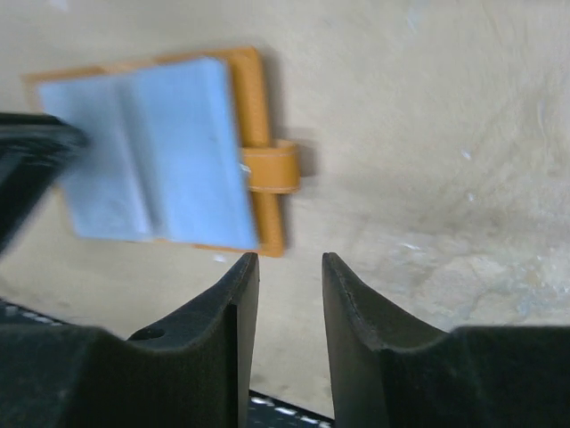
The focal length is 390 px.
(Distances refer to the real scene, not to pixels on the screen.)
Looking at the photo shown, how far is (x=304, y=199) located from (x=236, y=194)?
0.111 ft

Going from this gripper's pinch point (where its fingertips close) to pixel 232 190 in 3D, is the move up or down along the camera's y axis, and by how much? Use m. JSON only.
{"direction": "up", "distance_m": 0.029}

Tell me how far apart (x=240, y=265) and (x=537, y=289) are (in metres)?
0.133

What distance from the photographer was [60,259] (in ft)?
0.948

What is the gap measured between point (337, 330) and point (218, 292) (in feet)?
0.106

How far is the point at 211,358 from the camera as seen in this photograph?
0.208 ft

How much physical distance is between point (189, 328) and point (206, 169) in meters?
0.123

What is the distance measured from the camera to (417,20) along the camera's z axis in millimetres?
149

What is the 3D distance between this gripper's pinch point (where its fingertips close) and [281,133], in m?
0.068

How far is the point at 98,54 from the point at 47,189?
77 mm

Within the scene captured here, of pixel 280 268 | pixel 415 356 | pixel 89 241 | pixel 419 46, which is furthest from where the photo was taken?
pixel 89 241

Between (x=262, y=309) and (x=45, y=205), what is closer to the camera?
(x=262, y=309)

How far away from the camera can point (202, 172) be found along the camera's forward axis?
19.2 cm

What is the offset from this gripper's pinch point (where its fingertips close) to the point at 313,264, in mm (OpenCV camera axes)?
(14, 9, 56)

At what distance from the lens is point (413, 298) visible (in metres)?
0.190

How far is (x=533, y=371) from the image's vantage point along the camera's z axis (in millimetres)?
31

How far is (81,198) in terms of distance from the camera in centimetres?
23.7

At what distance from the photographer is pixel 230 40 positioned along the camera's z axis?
180 millimetres

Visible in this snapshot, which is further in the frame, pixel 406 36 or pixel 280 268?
pixel 280 268

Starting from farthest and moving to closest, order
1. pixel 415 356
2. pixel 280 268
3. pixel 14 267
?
pixel 14 267 > pixel 280 268 > pixel 415 356

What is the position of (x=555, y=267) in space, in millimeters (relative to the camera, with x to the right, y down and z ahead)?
(115, 23, 160)

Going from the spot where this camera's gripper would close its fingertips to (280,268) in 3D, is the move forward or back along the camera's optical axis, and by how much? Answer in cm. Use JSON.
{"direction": "forward", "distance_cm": 6.6}

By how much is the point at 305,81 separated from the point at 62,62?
147 millimetres

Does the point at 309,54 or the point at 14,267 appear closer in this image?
the point at 309,54

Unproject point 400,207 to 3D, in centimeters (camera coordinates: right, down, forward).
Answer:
(5.3, -0.3, 17.7)

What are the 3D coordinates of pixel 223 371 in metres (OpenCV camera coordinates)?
(-0.012, 0.030, 0.074)

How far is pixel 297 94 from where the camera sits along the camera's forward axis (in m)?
0.177
